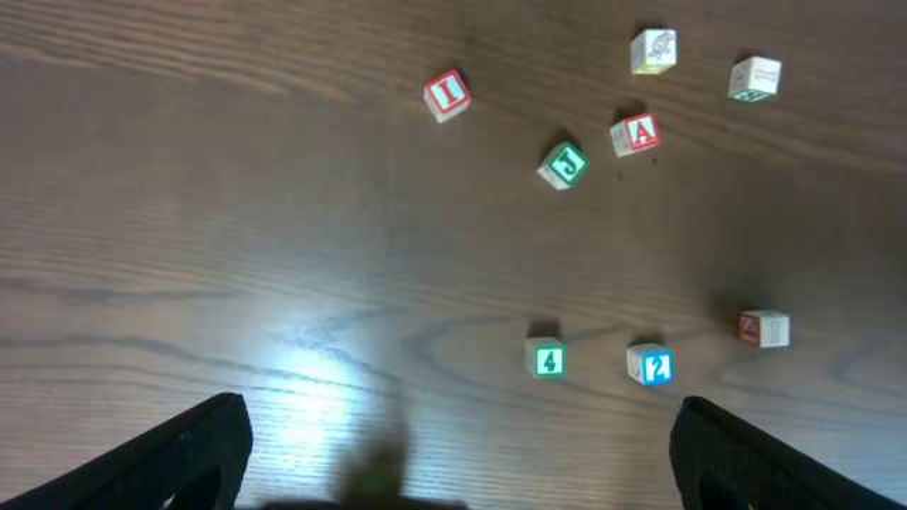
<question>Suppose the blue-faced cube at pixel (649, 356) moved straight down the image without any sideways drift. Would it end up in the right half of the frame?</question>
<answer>Yes.</answer>
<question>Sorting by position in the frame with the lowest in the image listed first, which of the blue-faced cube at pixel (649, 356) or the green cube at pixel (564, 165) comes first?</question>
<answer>The blue-faced cube.</answer>
